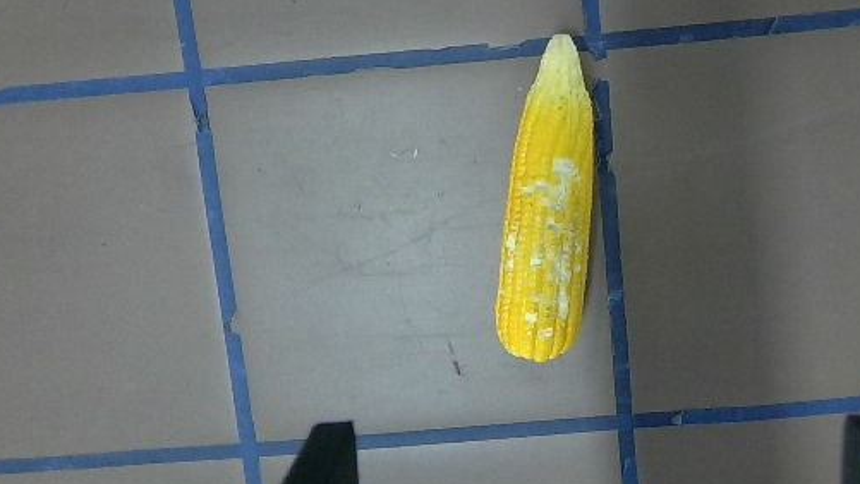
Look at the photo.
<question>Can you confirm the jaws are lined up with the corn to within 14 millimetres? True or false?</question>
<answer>false</answer>
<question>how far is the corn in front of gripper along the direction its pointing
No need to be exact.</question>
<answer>281 millimetres forward.</answer>
